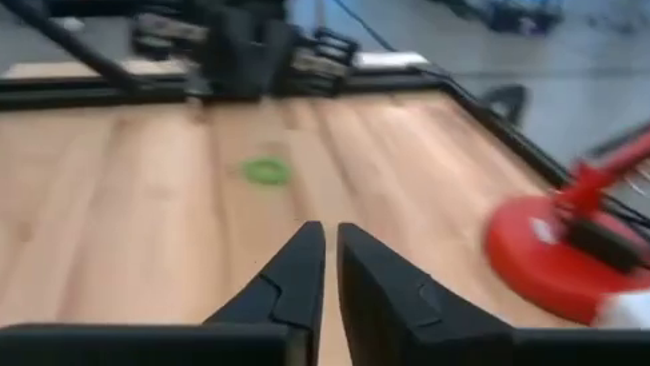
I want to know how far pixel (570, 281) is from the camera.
Approximately 37 cm

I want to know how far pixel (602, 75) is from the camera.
Approximately 336 cm

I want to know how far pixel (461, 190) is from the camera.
Approximately 51 cm

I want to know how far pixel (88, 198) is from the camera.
Approximately 44 cm

